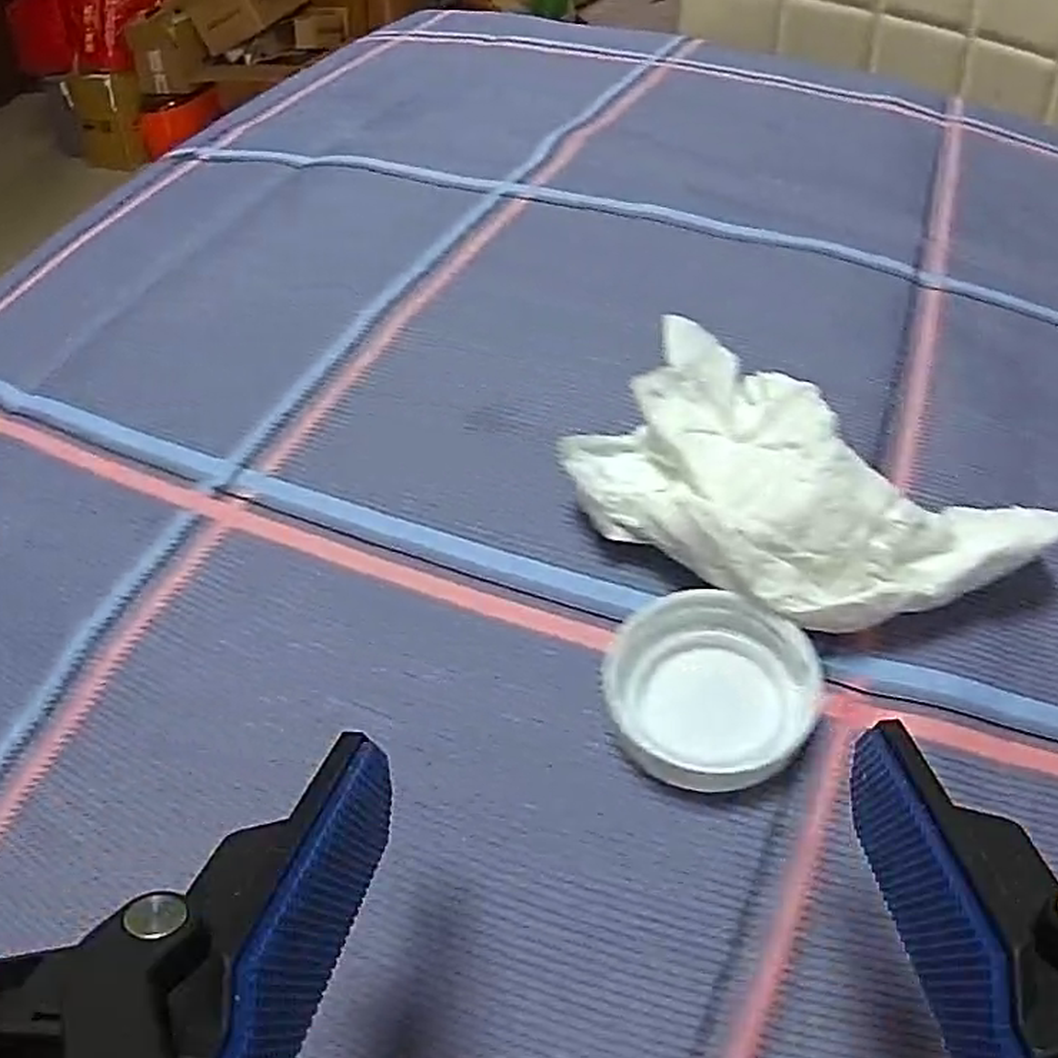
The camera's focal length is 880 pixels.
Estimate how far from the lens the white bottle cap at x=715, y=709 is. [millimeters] roughly 164 millimeters
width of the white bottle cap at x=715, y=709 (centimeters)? roughly 4.0 centimeters
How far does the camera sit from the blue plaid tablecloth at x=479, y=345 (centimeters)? roughly 24.3 centimeters
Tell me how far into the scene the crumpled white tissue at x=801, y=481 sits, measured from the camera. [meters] roughly 0.171 meters
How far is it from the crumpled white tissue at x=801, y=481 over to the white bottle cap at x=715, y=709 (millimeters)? roughly 48 millimeters
